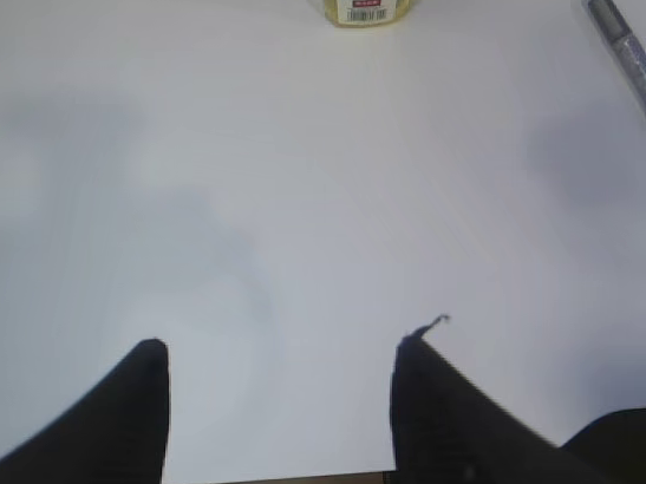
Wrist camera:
Query: teleop check: sideways distance from claw to the silver glitter glue tube?
Result: Best guess: 22.2 centimetres to the right.
Query: Estimate the camera's range to the silver glitter glue tube.
Result: Close to 38.0 centimetres.
Query: My hand camera: how far up or down to the silver glitter glue tube from my aim?
Result: Go 5.2 centimetres up.
